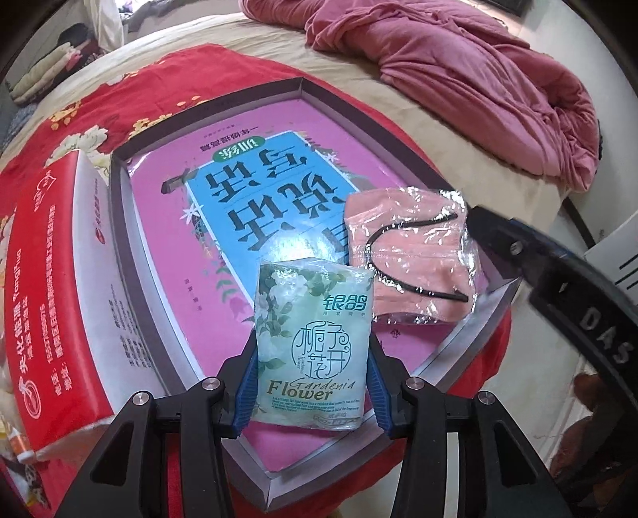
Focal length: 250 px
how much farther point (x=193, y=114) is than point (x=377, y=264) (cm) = 4.5
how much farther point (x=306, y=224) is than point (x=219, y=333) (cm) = 3.4
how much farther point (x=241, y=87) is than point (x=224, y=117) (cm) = 4.7
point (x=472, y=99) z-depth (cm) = 22.3
